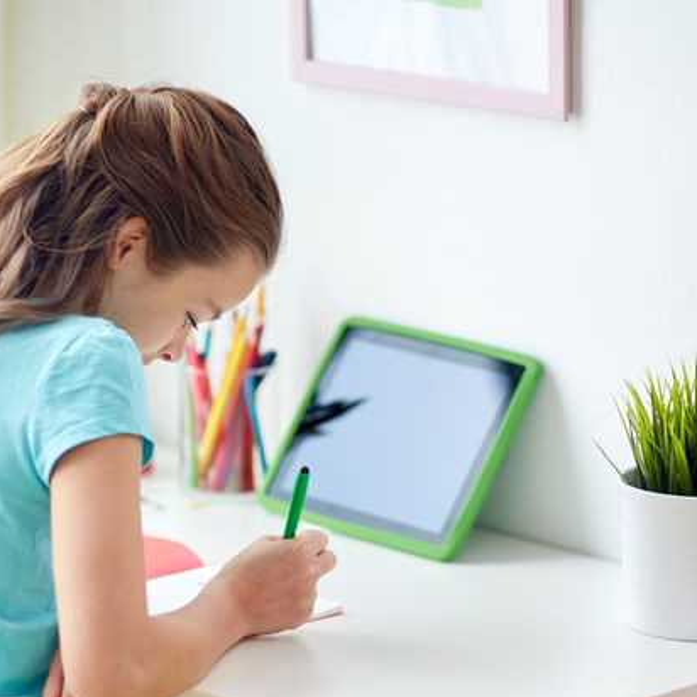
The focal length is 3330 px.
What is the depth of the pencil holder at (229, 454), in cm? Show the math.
Edges: (247, 375), (244, 492)
True span ~ 10.7 cm
Apparent span = sqrt((247 - 244)**2 + (492 - 375)**2) = 117 px
Distance = focal length * true span / apparent span = 3330 * 10.7 / 117 = 304.5 cm
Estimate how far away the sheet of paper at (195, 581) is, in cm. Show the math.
Edges: (147, 598), (343, 608)
True span ~ 15.5 cm
Apparent span = sqrt((343 - 147)**2 + (608 - 598)**2) = 196 px
Distance = focal length * true span / apparent span = 3330 * 15.5 / 196 = 263.3 cm
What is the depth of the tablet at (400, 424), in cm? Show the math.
Edges: (445, 335), (352, 538)
True span ~ 19.3 cm
Apparent span = sqrt((445 - 352)**2 + (538 - 335)**2) = 223 px
Distance = focal length * true span / apparent span = 3330 * 19.3 / 223 = 288.2 cm
